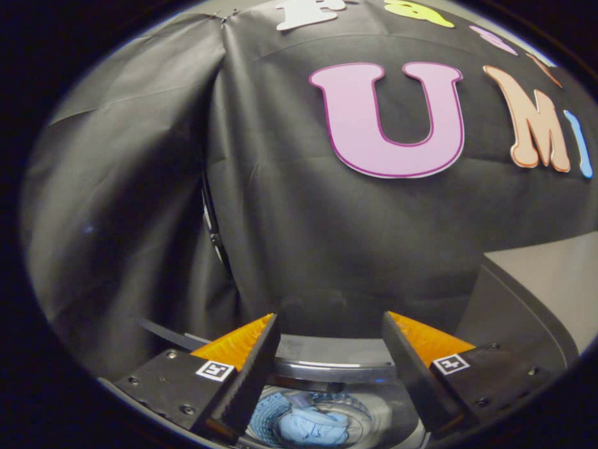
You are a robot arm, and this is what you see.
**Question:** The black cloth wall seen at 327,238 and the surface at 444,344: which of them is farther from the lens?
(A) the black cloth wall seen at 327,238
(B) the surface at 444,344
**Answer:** (A) the black cloth wall seen at 327,238

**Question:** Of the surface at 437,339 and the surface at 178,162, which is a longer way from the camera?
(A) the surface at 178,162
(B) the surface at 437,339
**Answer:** (A) the surface at 178,162

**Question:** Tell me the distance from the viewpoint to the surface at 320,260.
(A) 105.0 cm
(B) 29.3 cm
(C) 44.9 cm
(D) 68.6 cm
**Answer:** (C) 44.9 cm

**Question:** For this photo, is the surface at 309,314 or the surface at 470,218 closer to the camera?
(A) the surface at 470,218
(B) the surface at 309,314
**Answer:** (A) the surface at 470,218

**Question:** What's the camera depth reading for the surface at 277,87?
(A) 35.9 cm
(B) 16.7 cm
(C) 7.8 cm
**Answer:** (A) 35.9 cm

